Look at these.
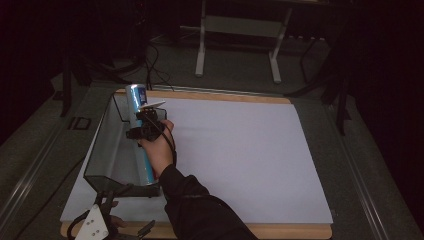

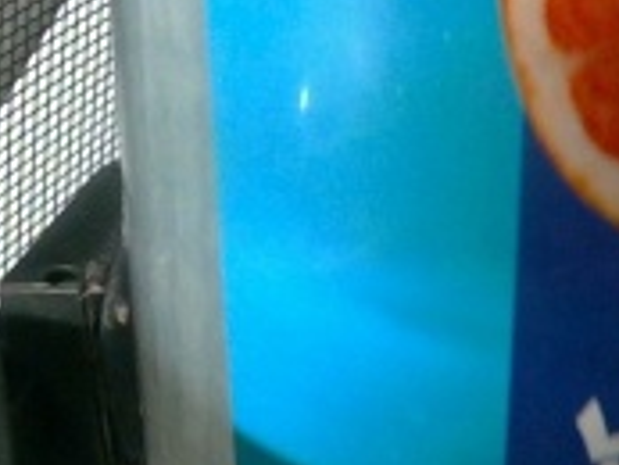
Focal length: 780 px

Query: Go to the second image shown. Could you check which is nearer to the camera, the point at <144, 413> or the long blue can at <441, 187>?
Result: The long blue can at <441, 187>.
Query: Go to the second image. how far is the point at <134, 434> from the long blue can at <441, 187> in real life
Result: Approx. 4.4cm.
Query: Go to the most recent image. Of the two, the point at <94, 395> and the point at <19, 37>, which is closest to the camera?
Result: The point at <94, 395>.
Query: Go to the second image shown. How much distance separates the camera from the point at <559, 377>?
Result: Approx. 5.6cm.
